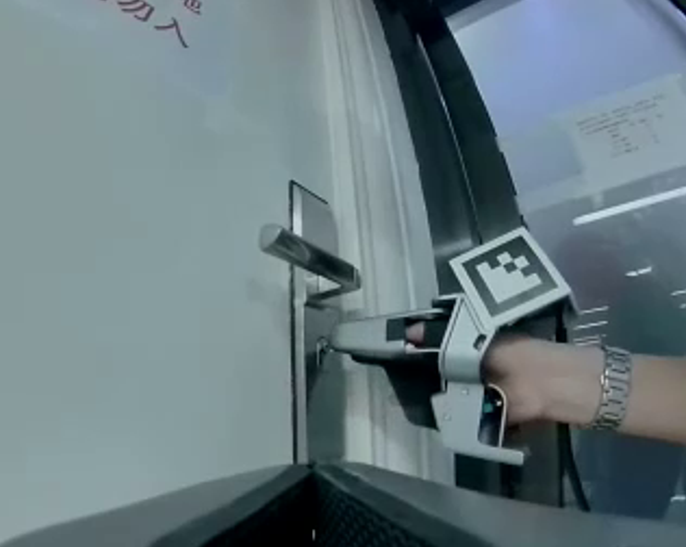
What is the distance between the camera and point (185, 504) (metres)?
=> 0.066
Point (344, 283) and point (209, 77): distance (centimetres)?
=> 26.9
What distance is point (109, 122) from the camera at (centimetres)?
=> 21.3
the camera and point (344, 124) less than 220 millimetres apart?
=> no
